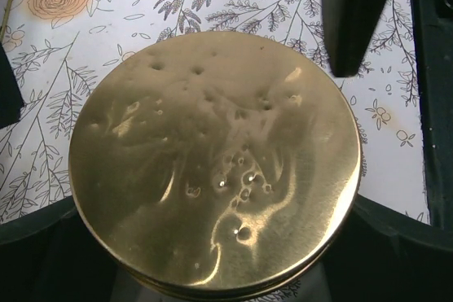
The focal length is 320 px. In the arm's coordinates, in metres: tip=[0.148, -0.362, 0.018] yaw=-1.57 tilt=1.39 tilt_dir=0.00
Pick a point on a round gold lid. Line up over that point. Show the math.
Round gold lid: pixel (213, 160)
Spot straight below the gripper: (220, 177)
Gap right in the picture ≈ -0.001 m
Gap up in the picture ≈ -0.020 m, ignoring height (the point only appears above the landing spot because of the viewpoint)
Picture right, in the arm's axes = (cos(yaw), sin(yaw)) = (cos(-1.57), sin(-1.57)) = (0.001, -1.000)
Picture up, in the arm's axes = (-sin(yaw), cos(yaw)) = (1.000, 0.001)
Move = gap right * picture right + gap up * picture up = -0.001 * (0.001, -1.000) + (-0.020) * (1.000, 0.001) = (-0.020, 0.001) m
New position = tip + move = (0.148, -0.362) + (-0.020, 0.001) = (0.128, -0.361) m
Distance to move = sqrt((-0.020)^2 + 0.001^2) = 0.02002 m
Lined up before the move (within 0.02 m)? 0.02002 >= 0.02, so no
